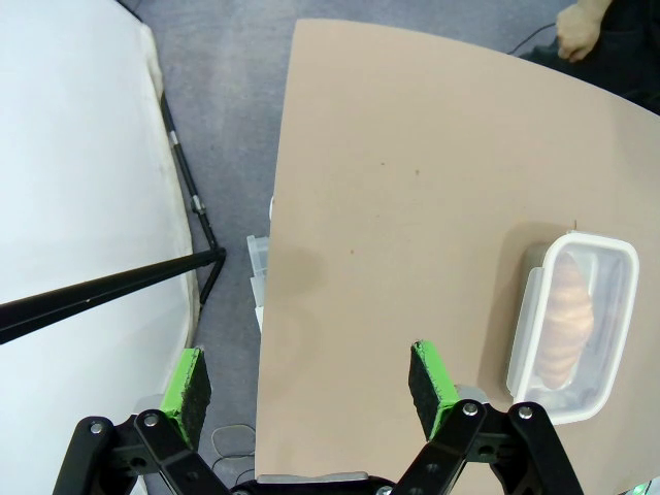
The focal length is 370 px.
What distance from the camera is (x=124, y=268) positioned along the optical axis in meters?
0.833

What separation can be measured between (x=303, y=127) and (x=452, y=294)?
8.22 inches

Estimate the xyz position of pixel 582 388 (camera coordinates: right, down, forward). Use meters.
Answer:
(0.307, 0.165, 0.362)

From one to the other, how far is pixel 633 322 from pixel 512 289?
0.210 m

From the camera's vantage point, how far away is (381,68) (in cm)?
32.2

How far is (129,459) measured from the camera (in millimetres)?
85

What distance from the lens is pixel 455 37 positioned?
1147mm

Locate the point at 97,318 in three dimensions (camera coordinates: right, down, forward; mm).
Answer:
(-491, 137, 677)

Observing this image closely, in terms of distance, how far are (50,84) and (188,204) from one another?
63.7 centimetres

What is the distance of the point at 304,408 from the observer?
350 millimetres

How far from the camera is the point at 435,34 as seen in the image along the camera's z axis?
3.754 ft

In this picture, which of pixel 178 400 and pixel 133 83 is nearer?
pixel 178 400

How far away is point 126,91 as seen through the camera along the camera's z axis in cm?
94.4

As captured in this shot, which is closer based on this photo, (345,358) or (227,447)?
(345,358)

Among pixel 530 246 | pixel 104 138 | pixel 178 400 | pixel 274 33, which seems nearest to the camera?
pixel 178 400

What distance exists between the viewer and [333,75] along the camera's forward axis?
32.1 centimetres

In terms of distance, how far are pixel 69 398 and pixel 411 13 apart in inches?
59.24

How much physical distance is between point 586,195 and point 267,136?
99.6 centimetres

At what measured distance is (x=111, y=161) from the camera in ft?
2.761

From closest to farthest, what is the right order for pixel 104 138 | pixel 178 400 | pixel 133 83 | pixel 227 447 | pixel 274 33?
pixel 178 400 < pixel 104 138 < pixel 133 83 < pixel 274 33 < pixel 227 447

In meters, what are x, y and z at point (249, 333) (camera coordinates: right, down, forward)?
(-0.272, 0.270, 1.218)

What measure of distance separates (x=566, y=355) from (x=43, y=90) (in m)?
0.993

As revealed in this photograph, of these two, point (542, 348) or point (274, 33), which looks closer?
point (542, 348)
